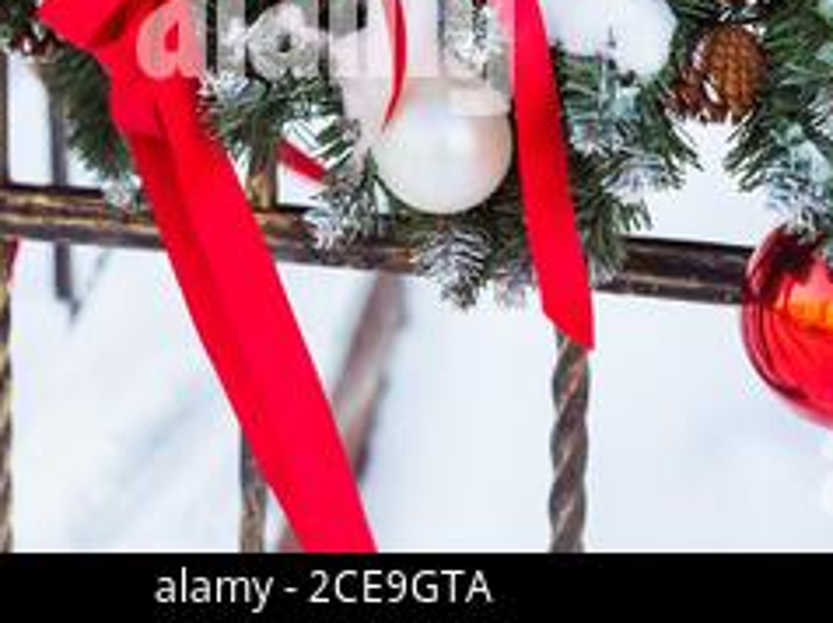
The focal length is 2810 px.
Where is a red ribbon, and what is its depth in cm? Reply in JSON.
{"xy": [215, 187], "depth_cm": 104.1}
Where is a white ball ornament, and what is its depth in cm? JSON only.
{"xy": [446, 145], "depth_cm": 101.4}
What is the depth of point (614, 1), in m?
1.01
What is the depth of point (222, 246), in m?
1.03
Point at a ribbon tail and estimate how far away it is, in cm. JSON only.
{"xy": [250, 327], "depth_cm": 102.5}
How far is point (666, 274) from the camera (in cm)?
107.7
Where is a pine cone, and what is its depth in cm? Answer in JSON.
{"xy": [722, 75], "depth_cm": 101.2}
